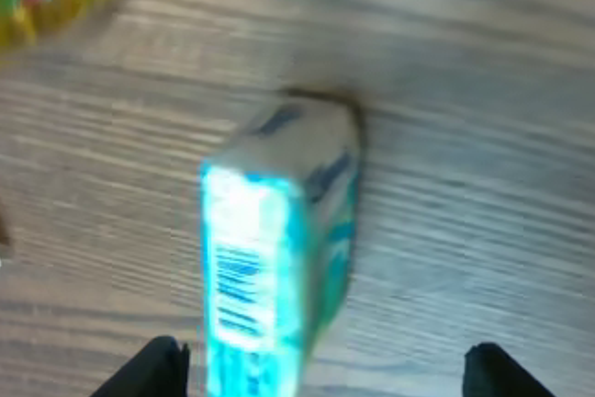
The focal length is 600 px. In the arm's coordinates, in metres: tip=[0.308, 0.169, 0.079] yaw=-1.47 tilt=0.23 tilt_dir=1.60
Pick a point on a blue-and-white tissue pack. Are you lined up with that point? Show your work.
Blue-and-white tissue pack: pixel (280, 177)
Going straight down, the gripper lands at: (411, 155)
Error right in the image ~ -0.023 m
Error up in the image ~ 0.013 m, after correcting for the viewing angle (in raw pixels, the point is below the landing spot)
Image right, in the arm's axes = (cos(yaw), sin(yaw)) = (cos(-1.47), sin(-1.47)) = (0.101, -0.995)
Image up, in the arm's axes = (-sin(yaw), cos(yaw)) = (0.995, 0.101)
Move = error right * image right + error up * image up = -0.023 * (0.101, -0.995) + 0.013 * (0.995, 0.101) = (0.011, 0.024) m
New position = tip + move = (0.308, 0.169) + (0.011, 0.024) = (0.319, 0.193) m
Distance to move = sqrt(0.011**2 + 0.024**2) = 0.026 m
Lined up (within 0.02 m)? 0.026 >= 0.02, so no
